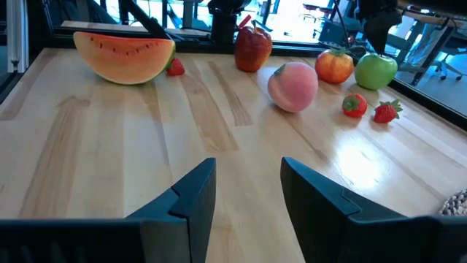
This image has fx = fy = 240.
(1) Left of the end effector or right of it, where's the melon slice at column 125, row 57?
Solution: left
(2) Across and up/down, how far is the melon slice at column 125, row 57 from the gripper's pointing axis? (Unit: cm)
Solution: 17.0 to the left and 3.4 up
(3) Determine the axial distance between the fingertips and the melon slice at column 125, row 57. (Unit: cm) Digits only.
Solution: 27.4
